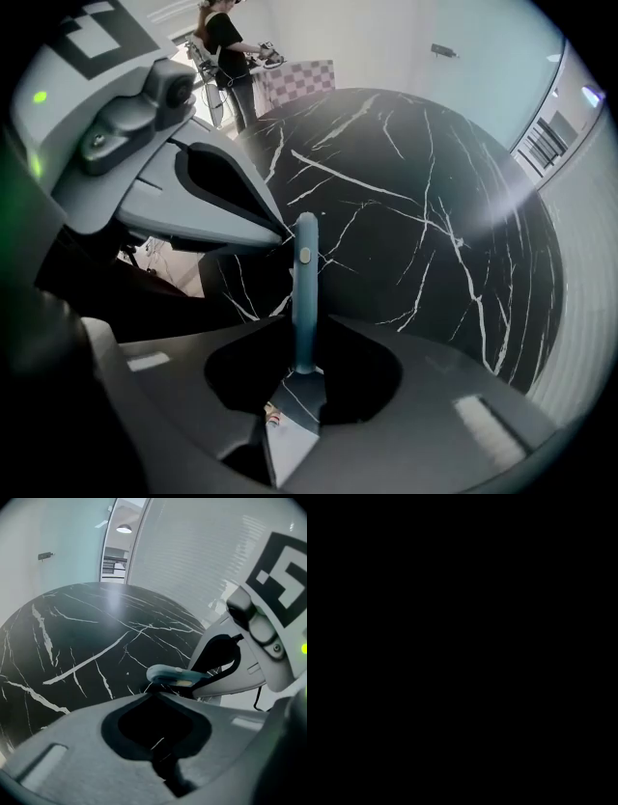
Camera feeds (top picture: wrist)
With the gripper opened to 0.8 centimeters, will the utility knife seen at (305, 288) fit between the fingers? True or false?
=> false
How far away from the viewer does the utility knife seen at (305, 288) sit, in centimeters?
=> about 9.7 centimeters
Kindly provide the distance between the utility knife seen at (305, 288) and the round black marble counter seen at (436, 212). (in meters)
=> about 0.166 meters
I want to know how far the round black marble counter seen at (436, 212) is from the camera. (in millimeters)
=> about 134 millimeters
